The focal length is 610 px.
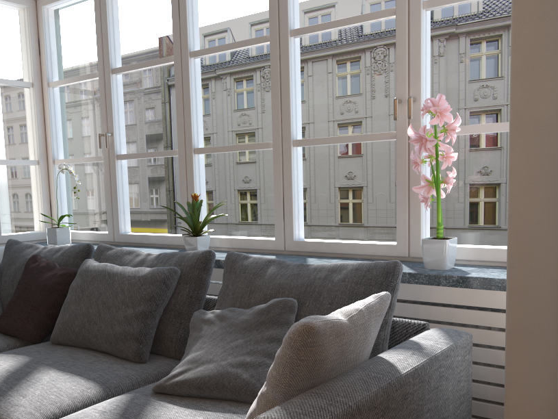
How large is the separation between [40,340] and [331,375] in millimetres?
1891

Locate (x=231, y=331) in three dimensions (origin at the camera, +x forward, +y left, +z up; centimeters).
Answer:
(221, 18, -45)

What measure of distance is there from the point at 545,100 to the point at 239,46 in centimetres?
206

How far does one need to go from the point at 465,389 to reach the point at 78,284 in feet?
6.01

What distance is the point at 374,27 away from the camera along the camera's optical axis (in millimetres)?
59178

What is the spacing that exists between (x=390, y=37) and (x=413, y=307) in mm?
59402

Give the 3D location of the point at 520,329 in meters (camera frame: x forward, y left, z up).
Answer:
(1.51, -0.61, -0.30)

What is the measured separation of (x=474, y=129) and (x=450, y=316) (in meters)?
0.79

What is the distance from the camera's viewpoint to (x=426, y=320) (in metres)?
2.44

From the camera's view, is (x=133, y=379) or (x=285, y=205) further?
(x=285, y=205)

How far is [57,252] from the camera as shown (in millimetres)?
3317

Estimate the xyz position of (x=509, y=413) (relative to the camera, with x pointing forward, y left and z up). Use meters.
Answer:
(1.53, -0.60, -0.53)

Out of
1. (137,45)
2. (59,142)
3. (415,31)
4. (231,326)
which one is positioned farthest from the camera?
(59,142)

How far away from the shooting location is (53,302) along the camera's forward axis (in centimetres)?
297

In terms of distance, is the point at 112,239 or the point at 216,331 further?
the point at 112,239

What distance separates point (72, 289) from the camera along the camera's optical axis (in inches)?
113

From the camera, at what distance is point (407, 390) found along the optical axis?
1593mm

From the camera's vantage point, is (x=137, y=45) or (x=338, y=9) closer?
(x=137, y=45)

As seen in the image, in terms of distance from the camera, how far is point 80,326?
2.73 metres

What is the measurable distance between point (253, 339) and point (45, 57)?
302 cm

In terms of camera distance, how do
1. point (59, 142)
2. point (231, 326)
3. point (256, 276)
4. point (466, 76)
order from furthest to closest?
1. point (466, 76)
2. point (59, 142)
3. point (256, 276)
4. point (231, 326)

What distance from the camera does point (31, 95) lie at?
21890 mm

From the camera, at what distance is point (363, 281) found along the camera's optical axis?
215 centimetres
